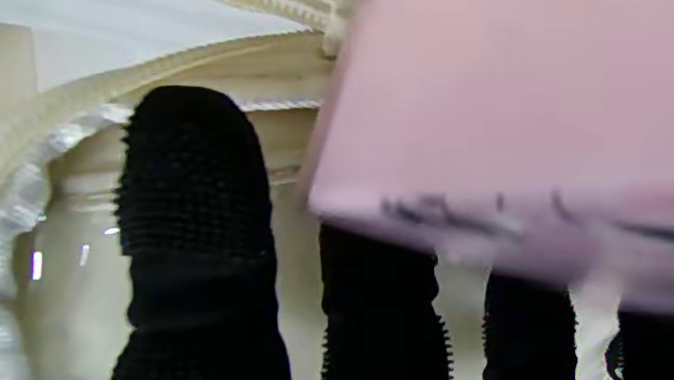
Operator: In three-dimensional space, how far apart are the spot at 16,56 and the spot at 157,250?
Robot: A straight line from the spot at 16,56 to the spot at 157,250 would be 36.0 cm long.
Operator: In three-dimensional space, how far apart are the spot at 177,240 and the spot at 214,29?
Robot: A straight line from the spot at 177,240 to the spot at 214,29 would be 42.3 cm long.
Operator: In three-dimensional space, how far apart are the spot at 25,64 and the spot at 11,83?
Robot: A straight line from the spot at 25,64 to the spot at 11,83 would be 1.2 cm long.
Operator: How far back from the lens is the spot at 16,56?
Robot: From where the picture was taken, the spot at 16,56 is about 41.4 cm away.
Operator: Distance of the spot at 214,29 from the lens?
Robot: Seen from the camera, the spot at 214,29 lies at a depth of 49.5 cm.
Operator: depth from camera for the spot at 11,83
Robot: The range from the camera to the spot at 11,83 is 41.5 cm.
